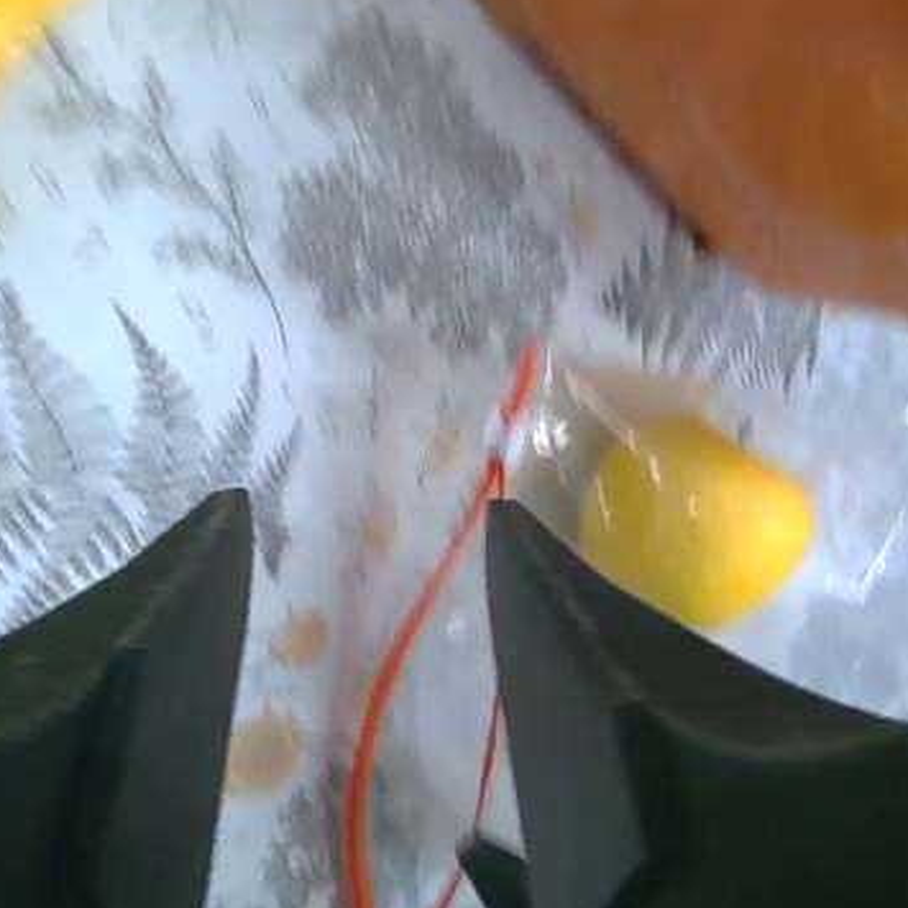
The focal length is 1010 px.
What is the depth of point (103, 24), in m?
0.24
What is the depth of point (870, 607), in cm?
54.5
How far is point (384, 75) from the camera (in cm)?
29.4
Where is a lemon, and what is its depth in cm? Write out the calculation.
Position in the image: (696, 528)
Endpoints: (598, 464), (784, 582)
Size in the image = sqrt((784 - 598)^2 + (582 - 464)^2) = 220 px
True size ≈ 7.2 cm
Distance from the camera = focal length * true size / size in the image = 1010 * 7.2 / 220 = 33.1 cm
